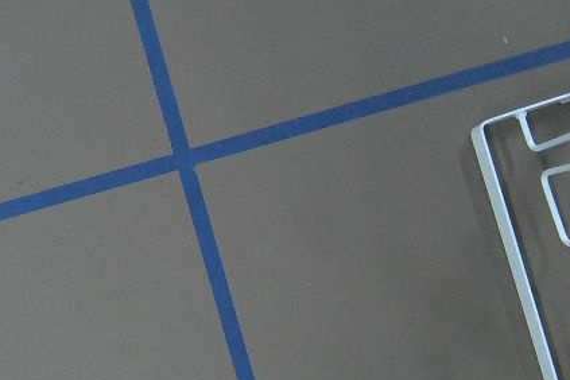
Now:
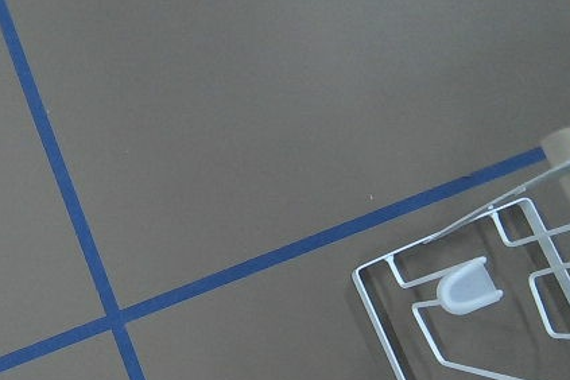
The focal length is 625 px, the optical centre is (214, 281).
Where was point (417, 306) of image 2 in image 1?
[548, 173]
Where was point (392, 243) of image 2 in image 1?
[526, 97]
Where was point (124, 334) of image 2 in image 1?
[193, 177]
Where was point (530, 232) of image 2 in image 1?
out of view
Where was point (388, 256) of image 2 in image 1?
[519, 112]
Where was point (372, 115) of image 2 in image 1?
out of view
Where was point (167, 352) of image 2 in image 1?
[242, 203]
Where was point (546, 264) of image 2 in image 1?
out of view
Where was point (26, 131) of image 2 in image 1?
out of view
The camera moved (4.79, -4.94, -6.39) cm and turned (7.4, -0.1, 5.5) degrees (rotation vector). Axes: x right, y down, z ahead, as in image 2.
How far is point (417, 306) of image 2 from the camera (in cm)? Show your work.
In image 1: (548, 173)
Lens distortion: small
With the camera's turn undone = (548, 173) rotated by (-7.4, 0.1, -5.5) degrees = (536, 224)
Shift in x = 536 − 417 = 119 px
Pixels from centre = 536 − 214 = 322 px
Depth = (focal length × move right − pixels from centre × move ahead) ÷ shift = (625 × 4.79 − 322 × (-6.39)) ÷ 119 = (2993.75 − (-2057.58)) ÷ 119 = 5051.33 ÷ 119 = 42.4 cm
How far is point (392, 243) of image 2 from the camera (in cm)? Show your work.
In image 1: (526, 97)
Lens distortion: small
With the camera's turn undone = (526, 97) rotated by (-7.4, 0.1, -5.5) degrees = (503, 154)
Shift in x = 503 − 392 = 111 px
Pixels from centre = 503 − 214 = 289 px
Depth = (focal length × move right − pixels from centre × move ahead) ÷ shift = (625 × 4.79 − 289 × (-6.39)) ÷ 111 = (2993.75 − (-1846.71)) ÷ 111 = 4840.46 ÷ 111 = 43.6 cm
